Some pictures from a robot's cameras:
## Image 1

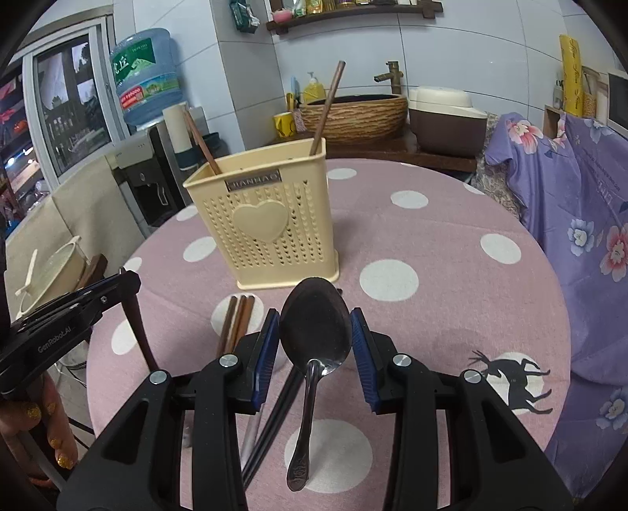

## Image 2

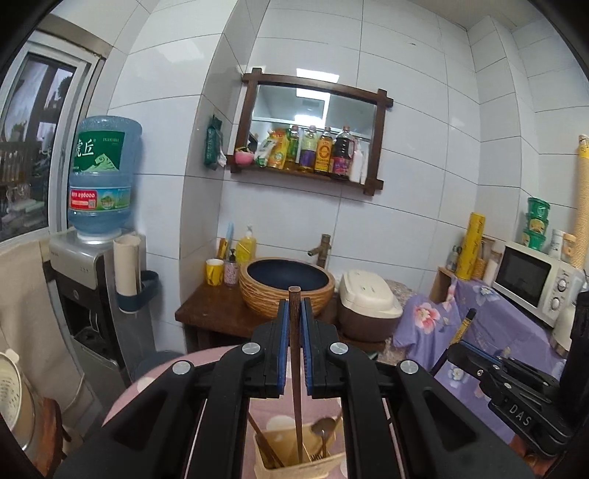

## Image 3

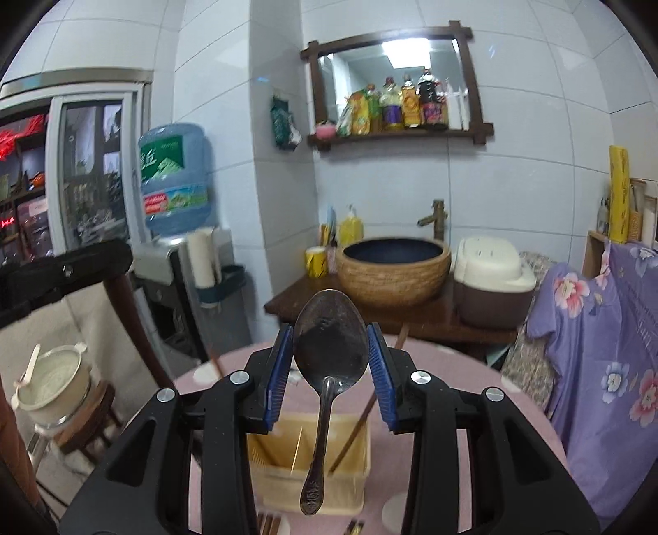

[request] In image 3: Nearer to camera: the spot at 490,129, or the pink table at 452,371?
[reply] the pink table at 452,371
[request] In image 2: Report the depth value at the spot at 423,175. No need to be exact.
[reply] ~41 inches
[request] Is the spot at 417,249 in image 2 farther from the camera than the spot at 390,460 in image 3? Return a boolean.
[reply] true
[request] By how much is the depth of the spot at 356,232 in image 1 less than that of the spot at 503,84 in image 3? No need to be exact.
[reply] 11 inches
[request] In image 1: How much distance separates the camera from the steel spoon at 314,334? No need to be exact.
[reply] ~4 inches
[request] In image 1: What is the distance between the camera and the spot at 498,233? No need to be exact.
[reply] ~12 inches
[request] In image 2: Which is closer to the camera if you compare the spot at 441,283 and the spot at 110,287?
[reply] the spot at 110,287
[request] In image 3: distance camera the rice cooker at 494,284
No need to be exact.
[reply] ~19 inches
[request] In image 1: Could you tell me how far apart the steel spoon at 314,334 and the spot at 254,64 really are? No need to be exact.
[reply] ~42 inches
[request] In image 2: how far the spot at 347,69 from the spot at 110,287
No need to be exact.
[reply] ~56 inches
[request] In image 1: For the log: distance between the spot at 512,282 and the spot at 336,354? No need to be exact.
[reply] ~10 inches
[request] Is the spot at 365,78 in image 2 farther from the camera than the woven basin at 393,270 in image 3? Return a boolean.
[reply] true
